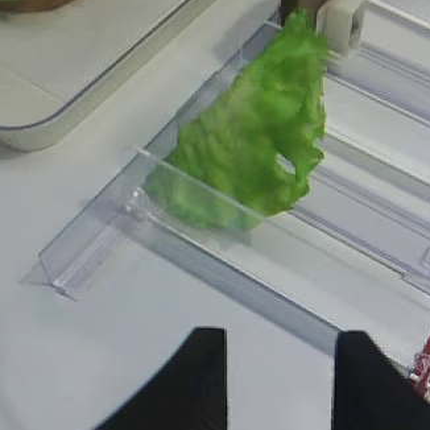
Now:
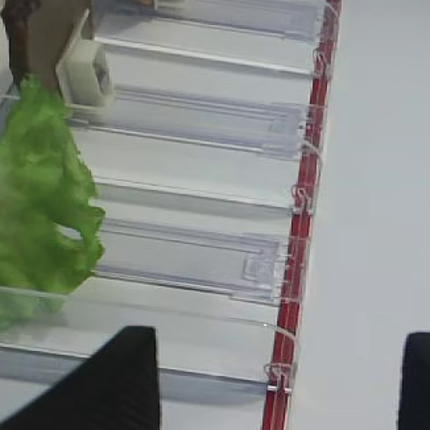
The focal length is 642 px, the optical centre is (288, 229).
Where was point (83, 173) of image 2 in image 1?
[318, 114]
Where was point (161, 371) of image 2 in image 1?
[318, 319]
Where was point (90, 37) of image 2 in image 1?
out of view
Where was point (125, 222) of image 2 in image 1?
[331, 173]
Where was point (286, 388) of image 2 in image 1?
[429, 383]
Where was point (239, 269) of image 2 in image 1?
[419, 254]
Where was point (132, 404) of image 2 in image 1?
on the gripper
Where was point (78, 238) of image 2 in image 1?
[291, 172]
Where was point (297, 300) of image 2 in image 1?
out of view
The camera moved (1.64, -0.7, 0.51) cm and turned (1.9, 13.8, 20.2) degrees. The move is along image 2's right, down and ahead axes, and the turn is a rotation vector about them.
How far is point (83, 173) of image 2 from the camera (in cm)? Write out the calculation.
In image 1: (318, 114)
Lens distortion: small
Corrected for the turn = (318, 114) rotated by (-1.9, -13.8, -20.2) degrees = (126, 157)
Disparity in x = 126 - 83 = 43 px
Pixels from centre = 126 - 288 = -162 px
Depth = (focal length * move right - pixels from centre * move ahead) / disparity = (642 * 1.64 - (-162) * 0.51) / 43 = (1052.88 - (-82.62)) / 43 = 1135.5 / 43 = 26.4 cm
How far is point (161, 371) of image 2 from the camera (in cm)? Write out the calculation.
In image 1: (318, 319)
Lens distortion: small
Corrected for the turn = (318, 319) rotated by (-1.9, -13.8, -20.2) degrees = (199, 353)
Disparity in x = 199 - 161 = 38 px
Pixels from centre = 199 - 288 = -89 px
Depth = (focal length * move right - pixels from centre * move ahead) / disparity = (642 * 1.64 - (-89) * 0.51) / 38 = (1052.88 - (-45.39)) / 38 = 1098.27 / 38 = 28.9 cm
